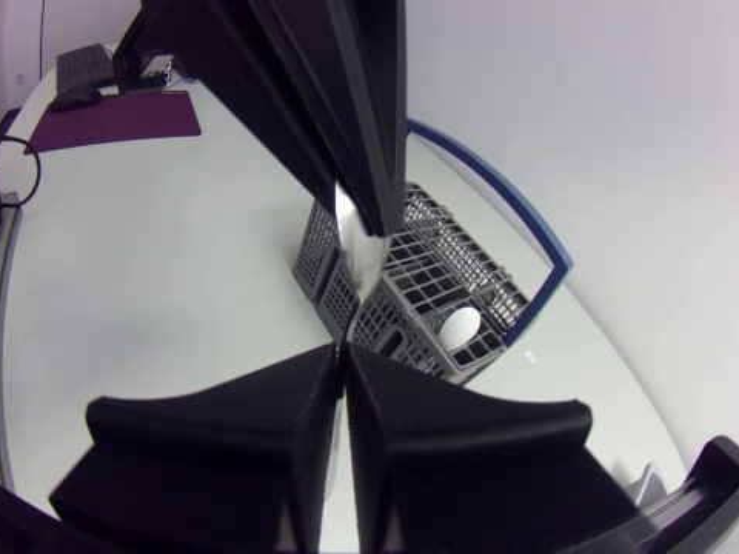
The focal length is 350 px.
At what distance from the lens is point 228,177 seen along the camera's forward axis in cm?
48.7

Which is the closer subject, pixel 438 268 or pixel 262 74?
pixel 262 74

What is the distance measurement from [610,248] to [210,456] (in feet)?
2.40

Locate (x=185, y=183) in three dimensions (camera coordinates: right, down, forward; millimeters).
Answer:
(-264, -133, 442)

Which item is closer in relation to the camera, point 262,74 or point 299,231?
point 262,74

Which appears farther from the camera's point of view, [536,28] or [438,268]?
[536,28]

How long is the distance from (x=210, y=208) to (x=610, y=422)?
0.69 m

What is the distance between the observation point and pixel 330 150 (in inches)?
2.67

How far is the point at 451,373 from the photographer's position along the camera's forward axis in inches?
9.46

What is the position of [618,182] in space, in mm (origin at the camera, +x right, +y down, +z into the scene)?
(478, -171, 526)

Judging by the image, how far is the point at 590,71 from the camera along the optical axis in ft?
1.63

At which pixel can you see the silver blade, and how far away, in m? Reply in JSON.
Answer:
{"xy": [356, 248], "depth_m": 0.078}

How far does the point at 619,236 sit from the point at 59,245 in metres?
0.89

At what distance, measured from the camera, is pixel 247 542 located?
0.03 metres

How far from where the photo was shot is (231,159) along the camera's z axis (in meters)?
0.52

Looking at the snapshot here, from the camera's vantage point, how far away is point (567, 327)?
0.55 meters

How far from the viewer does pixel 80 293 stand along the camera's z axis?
271mm

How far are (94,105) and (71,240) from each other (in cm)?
42.8
